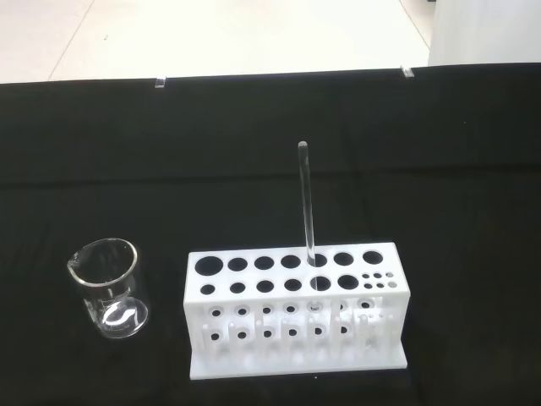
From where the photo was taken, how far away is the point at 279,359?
556mm

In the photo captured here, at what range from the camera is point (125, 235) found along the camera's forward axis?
0.71m

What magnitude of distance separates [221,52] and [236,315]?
2517 millimetres

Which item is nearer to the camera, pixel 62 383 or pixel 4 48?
pixel 62 383

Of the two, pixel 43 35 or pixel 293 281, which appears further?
pixel 43 35

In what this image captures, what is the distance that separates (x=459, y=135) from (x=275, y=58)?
2.04 m

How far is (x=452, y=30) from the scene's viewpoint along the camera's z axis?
1629mm

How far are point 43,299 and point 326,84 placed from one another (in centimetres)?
65.7

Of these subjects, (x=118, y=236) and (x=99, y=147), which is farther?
(x=99, y=147)

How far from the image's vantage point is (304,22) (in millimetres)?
3148

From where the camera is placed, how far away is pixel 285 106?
968mm

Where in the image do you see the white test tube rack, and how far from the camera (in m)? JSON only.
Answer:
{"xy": [294, 315], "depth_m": 0.550}

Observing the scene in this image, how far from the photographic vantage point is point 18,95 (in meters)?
1.01

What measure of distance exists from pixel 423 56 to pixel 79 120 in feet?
7.46

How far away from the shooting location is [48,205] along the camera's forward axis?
764 mm

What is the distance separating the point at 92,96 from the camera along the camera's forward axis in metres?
1.00

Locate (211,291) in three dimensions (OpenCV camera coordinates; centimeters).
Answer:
(-6.4, 9.1, 53.6)

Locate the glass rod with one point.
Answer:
(306, 203)

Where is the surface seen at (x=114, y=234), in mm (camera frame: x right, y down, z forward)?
(-219, 43, 714)
